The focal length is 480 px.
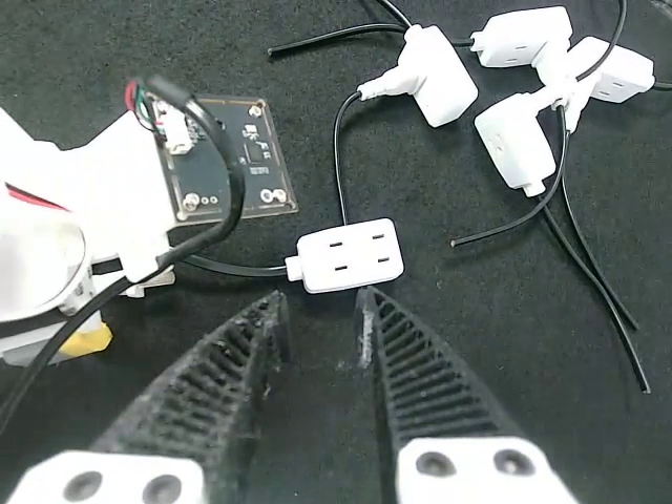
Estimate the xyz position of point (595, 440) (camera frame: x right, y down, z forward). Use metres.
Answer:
(0.145, 0.107, 0.262)

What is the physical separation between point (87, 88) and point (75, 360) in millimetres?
141

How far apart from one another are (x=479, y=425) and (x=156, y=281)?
178 millimetres

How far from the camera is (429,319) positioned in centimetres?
26.0

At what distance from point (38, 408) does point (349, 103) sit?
21.7 centimetres

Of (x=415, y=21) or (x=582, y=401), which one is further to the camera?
(x=415, y=21)

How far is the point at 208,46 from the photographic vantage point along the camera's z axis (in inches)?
10.81

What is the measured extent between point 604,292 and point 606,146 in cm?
9.7

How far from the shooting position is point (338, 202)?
0.874 feet

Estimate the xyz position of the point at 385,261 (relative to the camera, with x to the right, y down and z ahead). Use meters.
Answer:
(0.028, 0.008, 0.237)

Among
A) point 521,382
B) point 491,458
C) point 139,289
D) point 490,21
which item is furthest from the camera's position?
point 490,21

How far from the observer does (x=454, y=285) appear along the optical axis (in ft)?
0.877

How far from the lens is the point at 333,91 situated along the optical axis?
282mm

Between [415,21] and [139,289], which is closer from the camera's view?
[139,289]

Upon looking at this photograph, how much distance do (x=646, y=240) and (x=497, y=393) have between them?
0.141 meters

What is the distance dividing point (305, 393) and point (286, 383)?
0.011 metres

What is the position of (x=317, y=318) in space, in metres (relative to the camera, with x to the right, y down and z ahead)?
(-0.006, 0.038, 0.248)

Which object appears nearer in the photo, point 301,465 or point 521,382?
point 301,465

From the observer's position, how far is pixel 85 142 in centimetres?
24.8

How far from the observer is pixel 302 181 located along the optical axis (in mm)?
265

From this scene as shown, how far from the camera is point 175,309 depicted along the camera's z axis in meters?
0.237

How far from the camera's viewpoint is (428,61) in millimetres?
269

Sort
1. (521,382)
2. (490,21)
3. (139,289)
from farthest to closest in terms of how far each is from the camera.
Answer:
(490,21) → (521,382) → (139,289)
